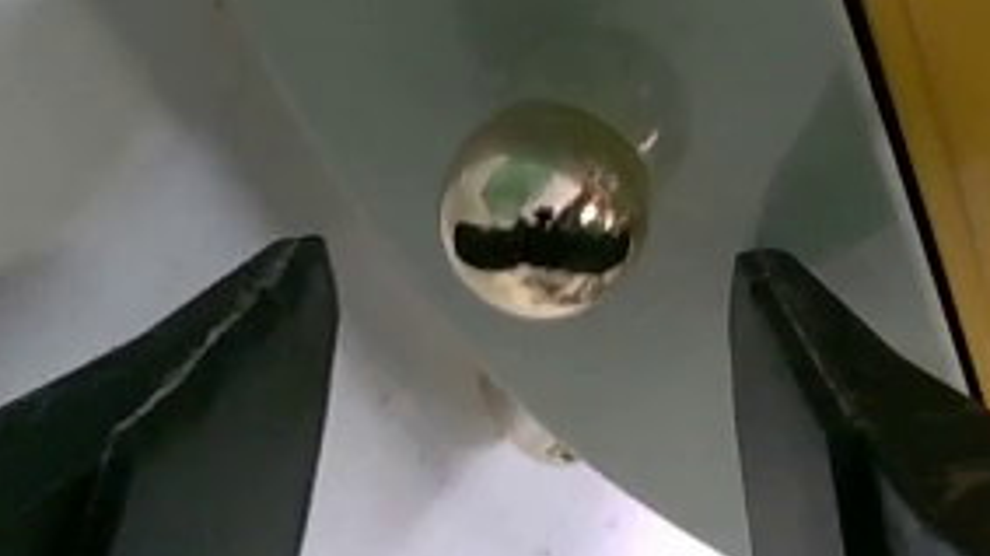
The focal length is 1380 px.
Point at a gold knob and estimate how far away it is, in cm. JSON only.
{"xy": [543, 211], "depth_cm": 13.5}
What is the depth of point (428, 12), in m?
0.149
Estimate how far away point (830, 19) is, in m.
0.132
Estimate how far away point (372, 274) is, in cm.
21.5
